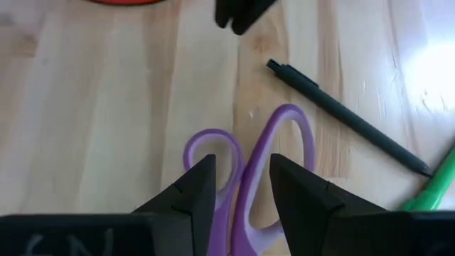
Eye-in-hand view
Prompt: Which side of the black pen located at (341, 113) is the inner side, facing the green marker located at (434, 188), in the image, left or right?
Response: right

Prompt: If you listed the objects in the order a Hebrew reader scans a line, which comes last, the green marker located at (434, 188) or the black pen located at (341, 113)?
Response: the black pen

